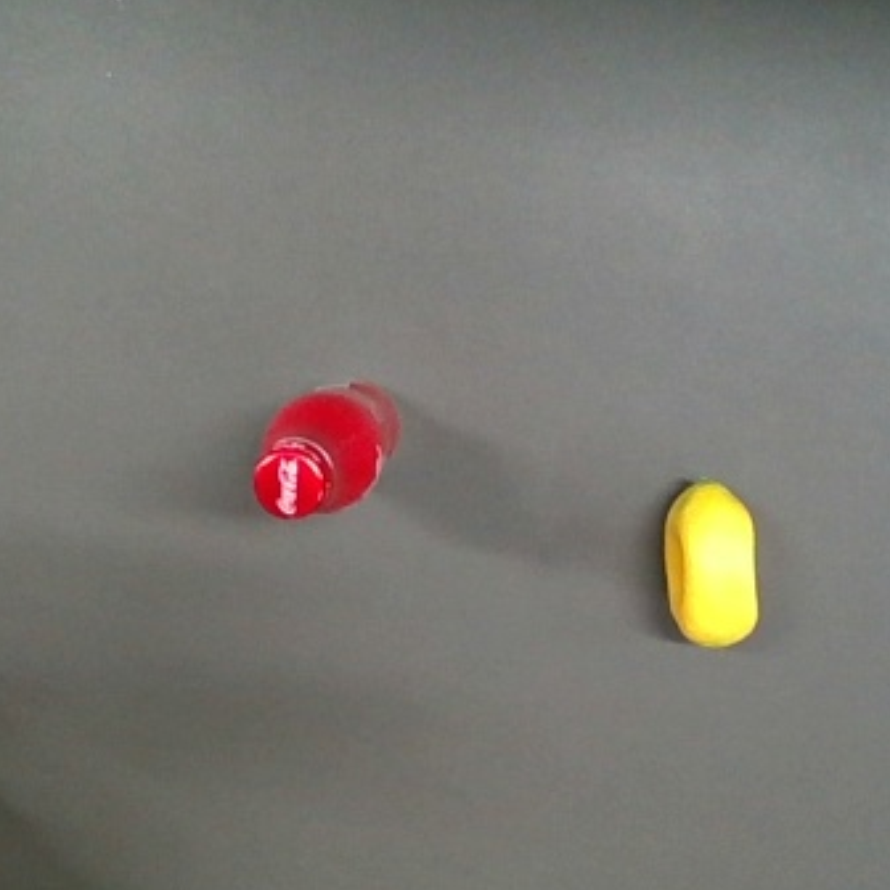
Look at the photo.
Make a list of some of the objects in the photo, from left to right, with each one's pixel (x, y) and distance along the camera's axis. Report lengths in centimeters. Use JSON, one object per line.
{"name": "red bottle", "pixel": [327, 448], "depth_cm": 38.4}
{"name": "yellow toy", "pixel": [708, 531], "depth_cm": 50.8}

